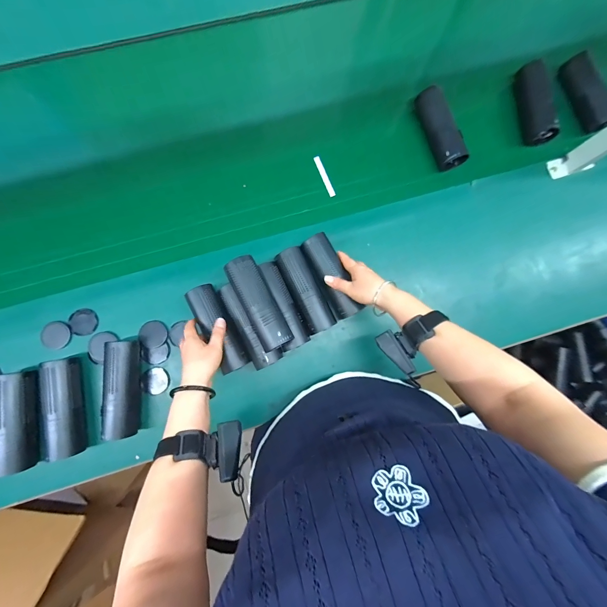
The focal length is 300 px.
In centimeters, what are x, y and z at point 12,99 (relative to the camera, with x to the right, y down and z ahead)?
(-98.7, -69.0, 100.9)

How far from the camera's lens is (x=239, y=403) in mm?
600

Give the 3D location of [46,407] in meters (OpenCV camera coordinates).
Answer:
(-0.431, 0.175, 0.499)

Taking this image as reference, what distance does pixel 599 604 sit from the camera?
13.7 cm

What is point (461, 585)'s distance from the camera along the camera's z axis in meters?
0.152

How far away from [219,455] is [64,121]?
138.0cm

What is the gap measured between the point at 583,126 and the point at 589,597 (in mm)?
906

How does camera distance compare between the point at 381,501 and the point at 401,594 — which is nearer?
the point at 401,594

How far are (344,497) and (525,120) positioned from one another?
847 millimetres

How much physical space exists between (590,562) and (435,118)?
68.7cm

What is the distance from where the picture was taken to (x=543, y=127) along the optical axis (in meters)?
0.627

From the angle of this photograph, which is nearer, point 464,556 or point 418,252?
point 464,556

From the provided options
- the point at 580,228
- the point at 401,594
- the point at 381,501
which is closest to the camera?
the point at 401,594

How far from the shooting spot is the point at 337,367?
0.581 m

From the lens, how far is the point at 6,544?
0.570 meters

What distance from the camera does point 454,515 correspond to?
179 millimetres

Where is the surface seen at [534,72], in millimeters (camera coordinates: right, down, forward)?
(489, -489, 630)

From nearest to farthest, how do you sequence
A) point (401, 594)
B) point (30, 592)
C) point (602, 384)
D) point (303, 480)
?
point (401, 594), point (303, 480), point (30, 592), point (602, 384)

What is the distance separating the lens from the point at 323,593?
0.517 ft

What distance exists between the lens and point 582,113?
666mm

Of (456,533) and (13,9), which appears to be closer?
(456,533)

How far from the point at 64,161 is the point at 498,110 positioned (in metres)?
1.503

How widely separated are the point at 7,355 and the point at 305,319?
572 millimetres
